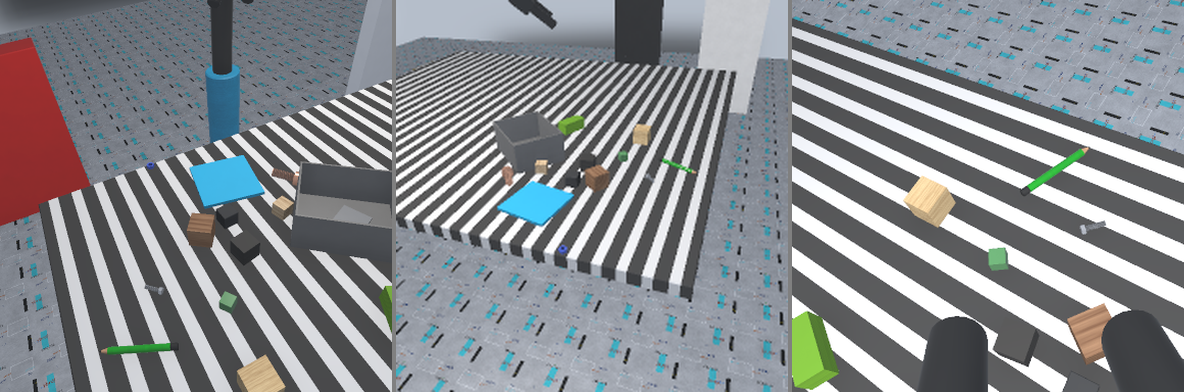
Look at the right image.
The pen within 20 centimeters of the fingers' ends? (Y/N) N
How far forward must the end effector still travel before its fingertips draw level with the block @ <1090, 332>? 23 centimeters
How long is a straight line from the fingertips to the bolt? 36 centimeters
